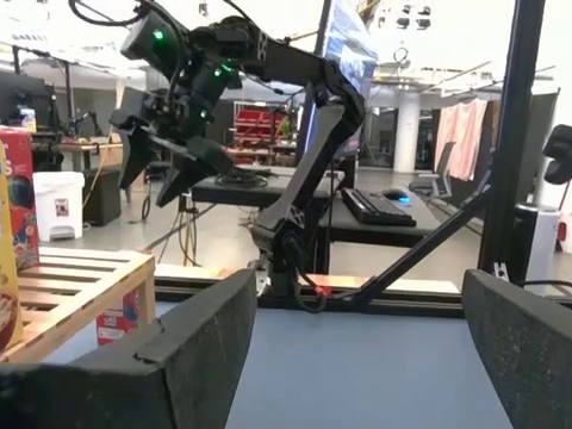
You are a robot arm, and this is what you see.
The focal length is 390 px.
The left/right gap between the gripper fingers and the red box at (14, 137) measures 10.6 inches left.
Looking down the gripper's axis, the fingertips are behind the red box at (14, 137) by 8.8 inches.
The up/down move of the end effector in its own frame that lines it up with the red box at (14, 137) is 0.4 inches up.
